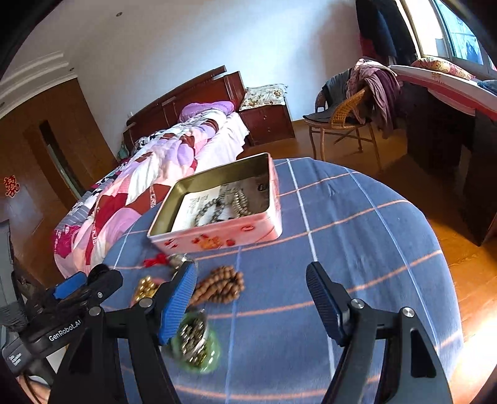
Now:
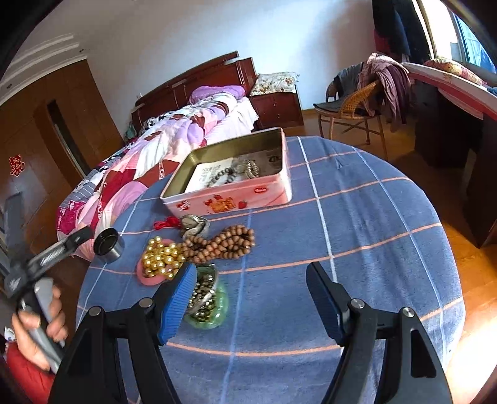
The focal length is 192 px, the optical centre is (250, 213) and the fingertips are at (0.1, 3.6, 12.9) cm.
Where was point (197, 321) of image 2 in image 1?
[191, 366]
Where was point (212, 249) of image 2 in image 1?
[201, 294]
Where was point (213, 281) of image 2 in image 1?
[204, 329]
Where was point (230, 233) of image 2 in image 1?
[218, 277]
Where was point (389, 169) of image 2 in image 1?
[385, 193]
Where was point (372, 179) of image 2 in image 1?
[367, 206]
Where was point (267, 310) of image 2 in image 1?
[259, 356]
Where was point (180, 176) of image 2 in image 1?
[167, 208]
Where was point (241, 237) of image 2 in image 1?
[230, 281]
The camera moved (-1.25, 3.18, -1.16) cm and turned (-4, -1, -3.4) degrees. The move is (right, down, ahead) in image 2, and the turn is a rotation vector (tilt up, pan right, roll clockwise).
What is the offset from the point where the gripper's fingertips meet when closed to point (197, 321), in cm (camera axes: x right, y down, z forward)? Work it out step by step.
Match in image 1: (191, 366)
Lens distortion: too large to triangulate
Estimated depth: about 15.4 cm
Right of the camera: about -5.0 cm
Down from the camera: about 10.1 cm
Offset = (right, down, depth) - fingertips = (-5.0, 10.1, 15.4) - (0.1, 3.6, 12.9) = (-5.1, 6.5, 2.5) cm
If I closed now, would that point be between the fingertips? no
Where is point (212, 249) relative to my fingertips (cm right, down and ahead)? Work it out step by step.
Match in image 1: (201, 294)
Lens distortion: too large to triangulate
Estimated depth: about 21.0 cm
Right of the camera: about -4.3 cm
Down from the camera: about 4.0 cm
Offset = (right, down, depth) - fingertips = (-4.3, 4.0, 21.0) - (0.1, 3.6, 12.9) = (-4.4, 0.4, 8.1) cm
If I closed now, would that point be between the fingertips? no
